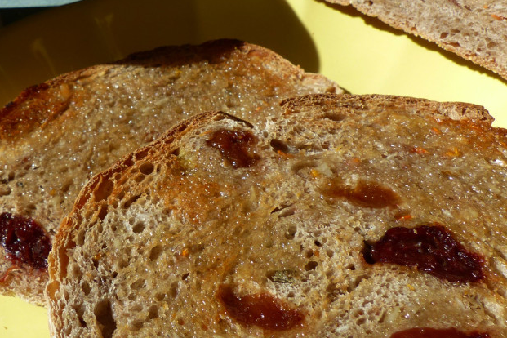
How long is the dried fruit piece at x=426, y=253? Roughly 22 mm.
